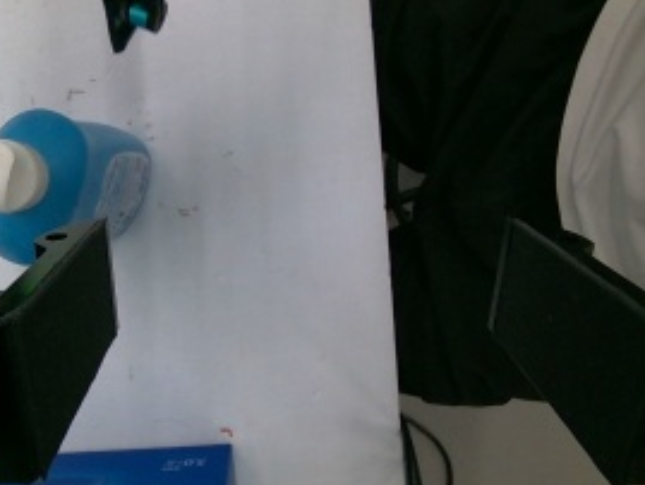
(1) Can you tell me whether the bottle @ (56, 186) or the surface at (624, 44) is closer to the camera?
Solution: The bottle @ (56, 186) is closer.
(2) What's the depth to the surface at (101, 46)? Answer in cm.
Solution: The surface at (101, 46) sits about 39.5 centimetres away.
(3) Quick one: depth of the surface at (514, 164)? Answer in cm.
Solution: Its depth is about 44.2 centimetres.
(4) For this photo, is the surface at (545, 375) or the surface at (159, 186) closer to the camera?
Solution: Going with the surface at (545, 375).
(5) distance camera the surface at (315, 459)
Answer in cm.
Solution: The surface at (315, 459) sits about 44.8 centimetres away.
